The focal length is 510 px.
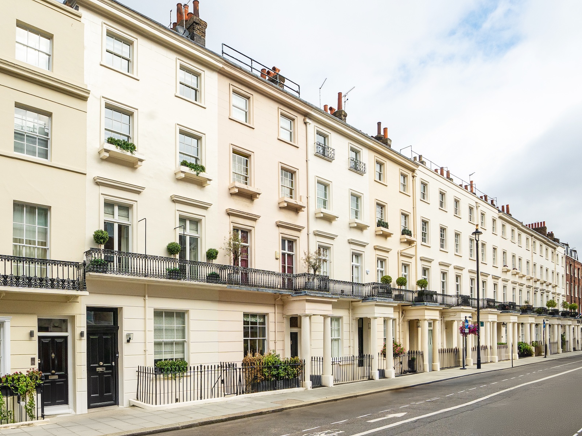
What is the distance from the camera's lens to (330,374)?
22.8 m

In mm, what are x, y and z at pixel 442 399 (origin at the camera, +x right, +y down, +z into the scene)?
(5440, 6617, 18741)

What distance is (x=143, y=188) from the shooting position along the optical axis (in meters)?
17.3

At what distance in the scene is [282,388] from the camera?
2055cm

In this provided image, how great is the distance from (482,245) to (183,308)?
35412 mm

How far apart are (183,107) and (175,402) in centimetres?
1096

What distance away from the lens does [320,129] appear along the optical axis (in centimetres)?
2721

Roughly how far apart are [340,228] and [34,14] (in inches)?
681

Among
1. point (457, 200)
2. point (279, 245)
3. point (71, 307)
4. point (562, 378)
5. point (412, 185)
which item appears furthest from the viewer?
point (457, 200)

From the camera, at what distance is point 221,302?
1955cm

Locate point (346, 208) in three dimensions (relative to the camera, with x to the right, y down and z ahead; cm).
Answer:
(297, -49, 2802)

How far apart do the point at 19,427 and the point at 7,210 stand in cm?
591

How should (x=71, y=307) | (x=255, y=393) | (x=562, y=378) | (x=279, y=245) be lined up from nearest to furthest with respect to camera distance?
(x=71, y=307), (x=255, y=393), (x=279, y=245), (x=562, y=378)

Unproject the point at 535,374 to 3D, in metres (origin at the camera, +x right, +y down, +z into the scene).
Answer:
(14.16, 9.17, 30.79)

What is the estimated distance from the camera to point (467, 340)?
134 feet

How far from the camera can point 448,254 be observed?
3926 centimetres

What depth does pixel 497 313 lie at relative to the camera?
143 feet

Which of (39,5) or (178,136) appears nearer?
(39,5)

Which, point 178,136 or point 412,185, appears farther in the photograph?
point 412,185

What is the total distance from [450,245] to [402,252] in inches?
340

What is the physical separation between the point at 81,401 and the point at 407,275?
2356cm

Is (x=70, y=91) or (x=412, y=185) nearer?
(x=70, y=91)

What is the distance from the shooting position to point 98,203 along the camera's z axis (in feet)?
52.3
